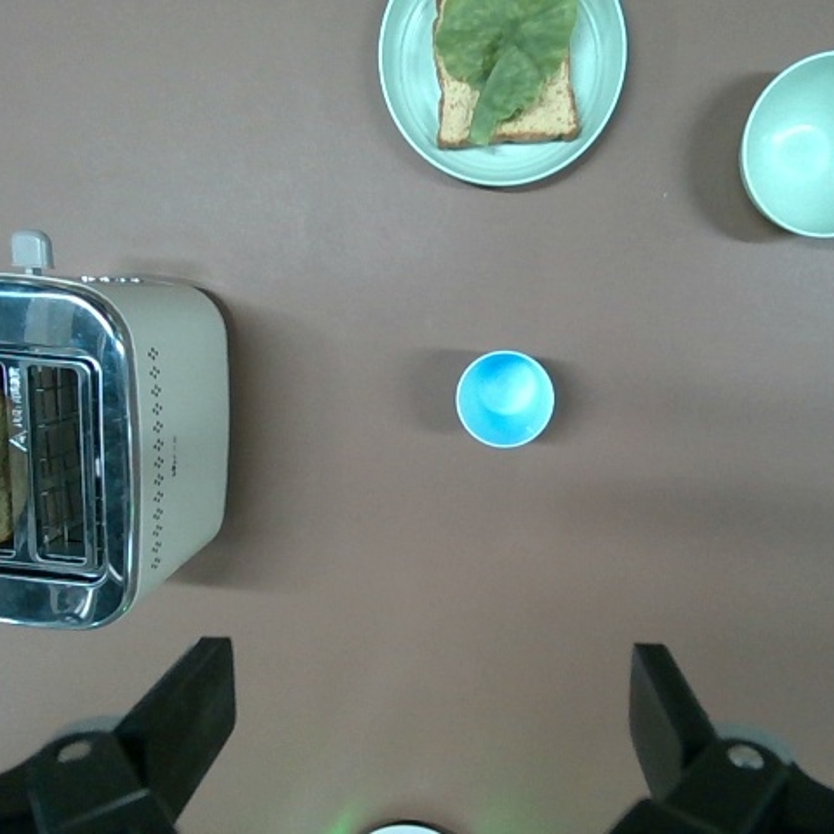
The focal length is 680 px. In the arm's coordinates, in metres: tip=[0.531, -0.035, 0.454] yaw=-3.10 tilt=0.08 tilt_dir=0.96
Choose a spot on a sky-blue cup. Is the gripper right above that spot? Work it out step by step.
Sky-blue cup: at (503, 391)
Where the gripper would land: (490, 419)
Offset right in the picture ≈ 0.012 m
Offset up in the picture ≈ 0.022 m
Picture right, in the arm's axes = (cos(yaw), sin(yaw)) = (cos(-3.10), sin(-3.10)) = (-0.999, -0.042)
Picture up, in the arm's axes = (-sin(yaw), cos(yaw)) = (0.042, -0.999)
Move = offset right × picture right + offset up × picture up = 0.012 × (-0.999, -0.042) + 0.022 × (0.042, -0.999) = (-0.011, -0.022) m
New position = tip + move = (0.531, -0.035) + (-0.011, -0.022) = (0.520, -0.057) m
Length of the move = √((-0.011)² + (-0.022)²) = 0.025 m
Lined up (within 0.02 m)? 0.025 ≥ 0.02, so no
